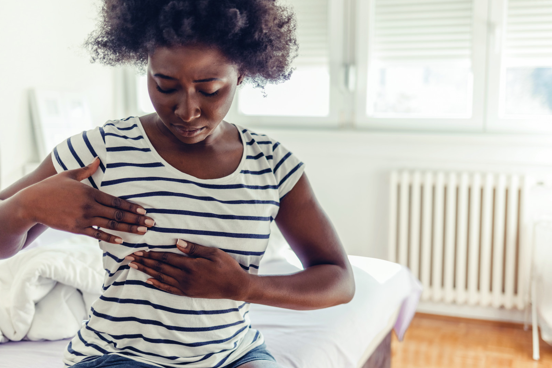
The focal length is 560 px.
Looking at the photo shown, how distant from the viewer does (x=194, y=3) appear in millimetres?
898

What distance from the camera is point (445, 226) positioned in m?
2.74

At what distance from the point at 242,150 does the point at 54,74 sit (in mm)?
2209

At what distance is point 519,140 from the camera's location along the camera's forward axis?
261 cm

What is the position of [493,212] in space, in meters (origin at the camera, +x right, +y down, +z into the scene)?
(1.04, 0.13, 2.69)

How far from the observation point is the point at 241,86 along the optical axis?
1142 millimetres

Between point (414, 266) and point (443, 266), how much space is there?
152 mm

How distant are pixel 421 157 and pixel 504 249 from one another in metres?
0.59

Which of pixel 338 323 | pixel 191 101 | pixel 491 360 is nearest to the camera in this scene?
pixel 191 101

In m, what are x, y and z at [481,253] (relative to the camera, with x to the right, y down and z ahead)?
(1.00, 0.34, 2.74)

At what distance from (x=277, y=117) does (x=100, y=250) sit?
168 centimetres

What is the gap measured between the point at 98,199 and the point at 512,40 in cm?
239

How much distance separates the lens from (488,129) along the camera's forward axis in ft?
9.00

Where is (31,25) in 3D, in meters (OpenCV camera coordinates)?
(-1.18, -0.77, 2.72)

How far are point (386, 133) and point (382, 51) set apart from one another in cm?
42

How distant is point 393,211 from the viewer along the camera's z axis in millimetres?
2823

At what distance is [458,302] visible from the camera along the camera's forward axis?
2.77 metres

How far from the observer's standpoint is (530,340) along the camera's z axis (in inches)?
102

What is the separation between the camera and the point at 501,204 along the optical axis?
2623 millimetres

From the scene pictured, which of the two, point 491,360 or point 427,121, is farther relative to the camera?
point 427,121

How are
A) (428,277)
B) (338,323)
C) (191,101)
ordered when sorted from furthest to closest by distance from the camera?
(428,277) > (338,323) > (191,101)

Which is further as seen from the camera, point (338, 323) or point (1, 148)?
point (1, 148)

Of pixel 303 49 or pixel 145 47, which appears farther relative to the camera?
pixel 303 49
